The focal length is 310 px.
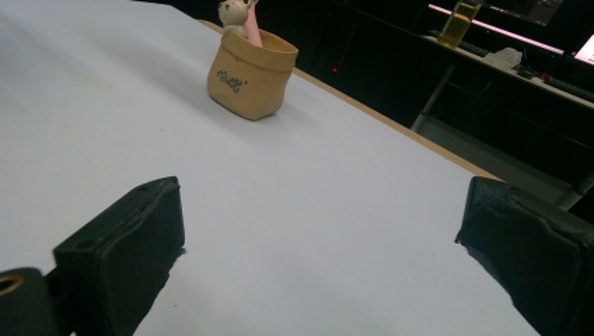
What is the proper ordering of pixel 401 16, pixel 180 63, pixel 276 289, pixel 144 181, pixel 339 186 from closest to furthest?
1. pixel 276 289
2. pixel 144 181
3. pixel 339 186
4. pixel 180 63
5. pixel 401 16

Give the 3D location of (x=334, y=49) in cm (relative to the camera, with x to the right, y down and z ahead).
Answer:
(22.4, -70.1, 180.3)

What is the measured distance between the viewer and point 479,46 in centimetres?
140.6

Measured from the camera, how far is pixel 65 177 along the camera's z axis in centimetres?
18.7

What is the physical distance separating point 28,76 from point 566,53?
1.734 metres

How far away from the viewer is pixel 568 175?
55.85 inches

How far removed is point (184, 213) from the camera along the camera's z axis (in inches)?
7.62

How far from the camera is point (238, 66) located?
0.972 feet

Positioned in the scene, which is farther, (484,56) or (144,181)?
(484,56)

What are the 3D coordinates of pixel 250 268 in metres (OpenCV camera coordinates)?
(-0.027, 0.058, 0.176)

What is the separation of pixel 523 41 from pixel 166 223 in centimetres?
170.8

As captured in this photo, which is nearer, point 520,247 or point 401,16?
point 520,247

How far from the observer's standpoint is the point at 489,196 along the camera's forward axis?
7.9cm

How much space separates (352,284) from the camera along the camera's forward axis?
0.622ft

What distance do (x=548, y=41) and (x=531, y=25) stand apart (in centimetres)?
9.5

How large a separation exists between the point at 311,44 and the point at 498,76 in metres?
1.023

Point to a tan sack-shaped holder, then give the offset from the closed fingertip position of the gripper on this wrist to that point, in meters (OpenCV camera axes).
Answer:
[250,74], offset (-0.054, -0.097, 0.184)

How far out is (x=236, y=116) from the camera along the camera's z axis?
0.320 meters
